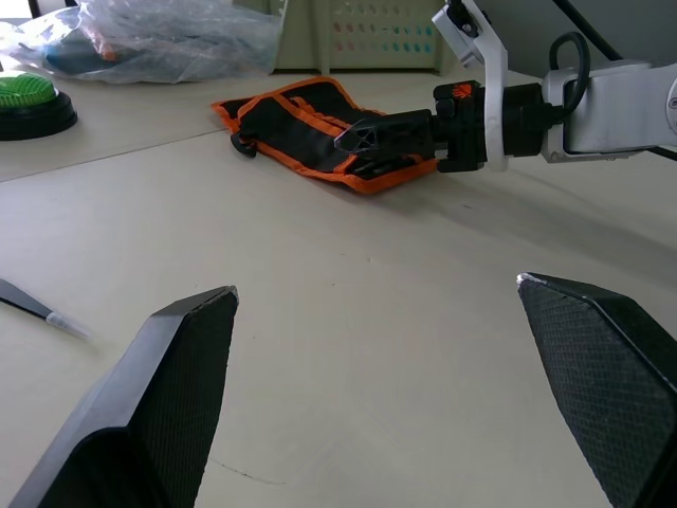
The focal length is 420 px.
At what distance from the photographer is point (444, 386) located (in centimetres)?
18.7

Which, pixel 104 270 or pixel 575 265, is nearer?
pixel 104 270

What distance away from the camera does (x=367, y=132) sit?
286 mm

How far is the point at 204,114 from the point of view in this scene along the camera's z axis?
1.355 feet

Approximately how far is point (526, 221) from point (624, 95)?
0.345 feet

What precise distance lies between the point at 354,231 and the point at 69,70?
0.36 metres

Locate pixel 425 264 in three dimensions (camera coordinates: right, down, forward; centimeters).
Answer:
(5.3, 0.8, 25.5)

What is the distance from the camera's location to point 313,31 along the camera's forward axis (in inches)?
20.10

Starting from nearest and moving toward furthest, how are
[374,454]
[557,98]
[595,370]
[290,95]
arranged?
[595,370] → [374,454] → [557,98] → [290,95]

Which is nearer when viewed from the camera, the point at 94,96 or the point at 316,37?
the point at 94,96

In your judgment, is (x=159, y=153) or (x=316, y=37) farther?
(x=316, y=37)

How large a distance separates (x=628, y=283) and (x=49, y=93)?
45.7 centimetres

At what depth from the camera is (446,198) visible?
1.069 feet

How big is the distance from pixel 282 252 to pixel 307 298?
1.62 inches

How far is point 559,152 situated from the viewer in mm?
258

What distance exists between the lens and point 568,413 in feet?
0.27

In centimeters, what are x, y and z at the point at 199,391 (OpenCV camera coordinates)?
(-2.5, 2.5, 7.5)

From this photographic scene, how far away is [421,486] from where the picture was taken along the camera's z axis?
0.498ft

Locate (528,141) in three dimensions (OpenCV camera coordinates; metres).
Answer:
(0.120, -0.070, 0.261)

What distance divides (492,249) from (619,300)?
21.2 cm

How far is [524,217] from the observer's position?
31.7 cm

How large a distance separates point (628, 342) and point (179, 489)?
0.08m

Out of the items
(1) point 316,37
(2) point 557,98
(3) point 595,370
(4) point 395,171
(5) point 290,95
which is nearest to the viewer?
(3) point 595,370
